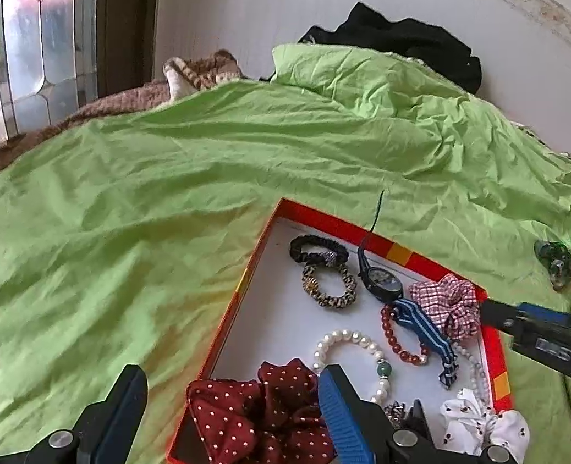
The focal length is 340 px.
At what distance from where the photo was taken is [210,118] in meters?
0.515

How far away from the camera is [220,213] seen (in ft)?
1.101

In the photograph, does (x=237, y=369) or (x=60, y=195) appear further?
(x=60, y=195)

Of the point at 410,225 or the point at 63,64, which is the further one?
the point at 63,64

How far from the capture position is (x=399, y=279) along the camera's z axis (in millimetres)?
343

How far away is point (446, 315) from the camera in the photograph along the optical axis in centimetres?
28.4

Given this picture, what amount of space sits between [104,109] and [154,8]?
65.3 cm

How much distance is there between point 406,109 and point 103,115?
1.866 ft

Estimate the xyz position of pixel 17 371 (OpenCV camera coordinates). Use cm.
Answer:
(-18.1, 9.0, 16.1)

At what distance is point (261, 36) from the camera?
90.6cm

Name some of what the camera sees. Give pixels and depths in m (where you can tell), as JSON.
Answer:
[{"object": "dark hair clip", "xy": [555, 262]}, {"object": "plaid scrunchie", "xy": [445, 300], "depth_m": 0.300}, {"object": "glass pane", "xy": [33, 15]}, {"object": "red dotted scrunchie", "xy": [258, 427], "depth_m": 0.158}, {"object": "red-rimmed white tray", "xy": [231, 311], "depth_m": 0.231}, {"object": "blue striped watch", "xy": [385, 281], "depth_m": 0.315}]

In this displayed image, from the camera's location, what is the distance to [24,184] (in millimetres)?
297

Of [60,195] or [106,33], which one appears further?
[106,33]

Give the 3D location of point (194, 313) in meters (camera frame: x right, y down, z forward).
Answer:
(-0.068, 0.061, 0.242)

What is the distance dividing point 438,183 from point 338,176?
0.235 m

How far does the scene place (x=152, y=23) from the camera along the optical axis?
911mm

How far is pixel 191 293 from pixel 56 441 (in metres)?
0.199

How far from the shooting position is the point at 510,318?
0.605 feet
